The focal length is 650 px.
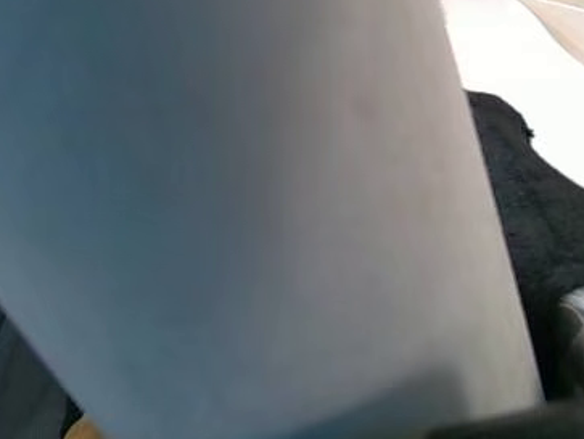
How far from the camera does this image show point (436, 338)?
0.067 m

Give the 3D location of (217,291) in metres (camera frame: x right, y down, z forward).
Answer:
(-0.006, 0.006, 0.056)

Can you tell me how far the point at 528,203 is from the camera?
0.251 feet

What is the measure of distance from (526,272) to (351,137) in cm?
3.3

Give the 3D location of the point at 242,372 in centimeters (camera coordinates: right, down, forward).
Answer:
(-0.5, 1.4, 6.2)

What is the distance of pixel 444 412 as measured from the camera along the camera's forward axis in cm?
7.1

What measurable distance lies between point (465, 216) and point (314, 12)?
2.8cm

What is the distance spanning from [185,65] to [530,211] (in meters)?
0.048

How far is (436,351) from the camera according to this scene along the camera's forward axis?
0.221 feet

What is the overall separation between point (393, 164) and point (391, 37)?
1.1 centimetres

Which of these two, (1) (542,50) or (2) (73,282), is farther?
(1) (542,50)

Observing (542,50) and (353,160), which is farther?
(542,50)

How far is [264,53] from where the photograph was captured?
0.153ft

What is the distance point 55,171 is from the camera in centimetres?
4.9

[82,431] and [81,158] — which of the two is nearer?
[81,158]

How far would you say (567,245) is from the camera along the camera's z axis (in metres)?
0.073

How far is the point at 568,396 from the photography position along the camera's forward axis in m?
0.076

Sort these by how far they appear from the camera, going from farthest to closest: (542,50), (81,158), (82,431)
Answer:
(542,50) > (82,431) > (81,158)

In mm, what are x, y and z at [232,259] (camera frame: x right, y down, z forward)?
(-5, 3, 54)

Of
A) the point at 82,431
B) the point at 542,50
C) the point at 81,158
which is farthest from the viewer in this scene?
the point at 542,50

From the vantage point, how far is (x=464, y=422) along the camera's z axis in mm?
72

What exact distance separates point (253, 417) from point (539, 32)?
29.9cm
